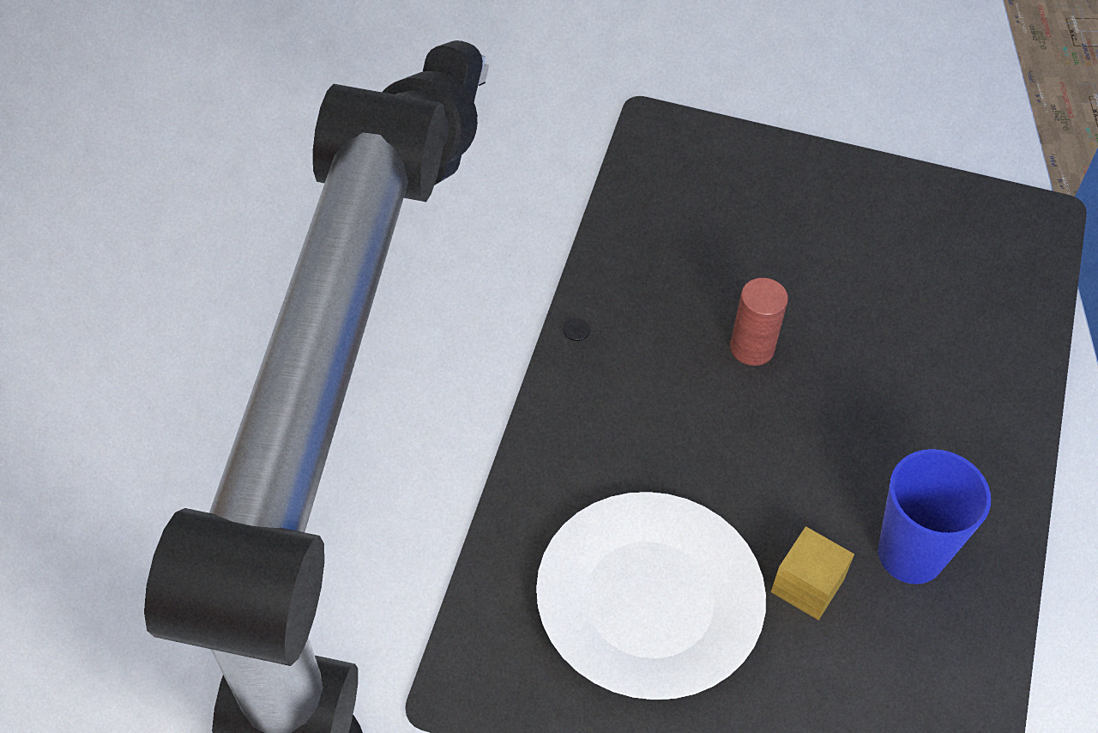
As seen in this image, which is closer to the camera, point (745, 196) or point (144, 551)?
point (144, 551)

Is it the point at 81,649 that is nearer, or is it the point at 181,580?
the point at 181,580

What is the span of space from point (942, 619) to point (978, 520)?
97 millimetres

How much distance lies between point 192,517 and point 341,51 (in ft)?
2.61

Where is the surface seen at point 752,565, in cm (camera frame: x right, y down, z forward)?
(15.5, 15.2, 119.9)

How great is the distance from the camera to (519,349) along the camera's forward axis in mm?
1330

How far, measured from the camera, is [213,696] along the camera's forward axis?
3.749 ft

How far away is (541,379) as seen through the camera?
1.31 meters

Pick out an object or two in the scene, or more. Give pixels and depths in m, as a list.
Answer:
- coin (576, 330): 1.338 m
- block (811, 572): 1.168 m

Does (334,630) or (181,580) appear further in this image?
(334,630)

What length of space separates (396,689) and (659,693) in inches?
7.55

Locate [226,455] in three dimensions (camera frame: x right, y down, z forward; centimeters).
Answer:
(-25.8, 7.1, 126.0)

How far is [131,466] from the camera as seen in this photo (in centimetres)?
125.1

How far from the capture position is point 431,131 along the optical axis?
1.07 metres

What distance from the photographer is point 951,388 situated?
4.329 ft

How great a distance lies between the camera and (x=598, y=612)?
118.5 cm

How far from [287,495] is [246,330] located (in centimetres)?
50.0

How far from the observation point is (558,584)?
118.7 cm
